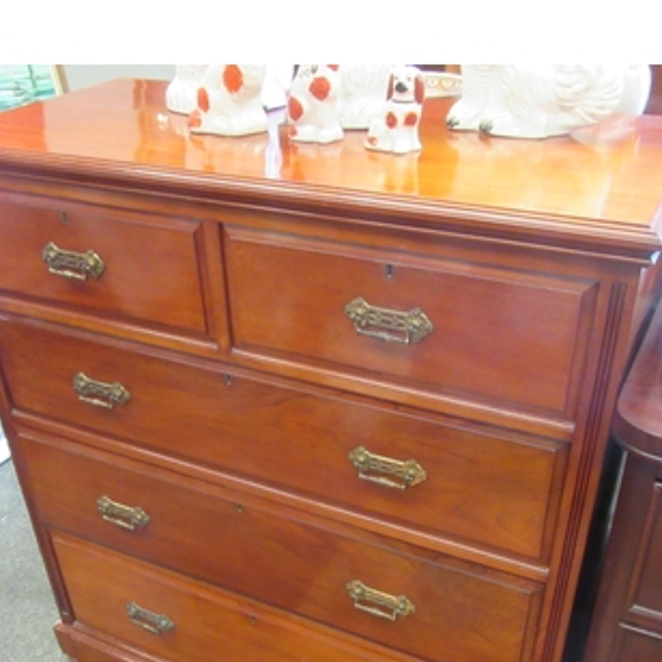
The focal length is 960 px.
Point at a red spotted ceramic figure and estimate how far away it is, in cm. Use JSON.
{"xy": [400, 114], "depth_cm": 128.3}
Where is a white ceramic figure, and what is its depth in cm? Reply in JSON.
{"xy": [547, 97], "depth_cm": 128.7}
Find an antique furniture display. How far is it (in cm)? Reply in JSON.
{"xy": [312, 415], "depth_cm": 137.1}
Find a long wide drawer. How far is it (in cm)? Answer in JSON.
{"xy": [295, 439], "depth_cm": 141.1}
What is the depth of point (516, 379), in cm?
119.2
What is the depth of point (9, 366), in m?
1.637
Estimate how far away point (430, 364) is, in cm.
123.2
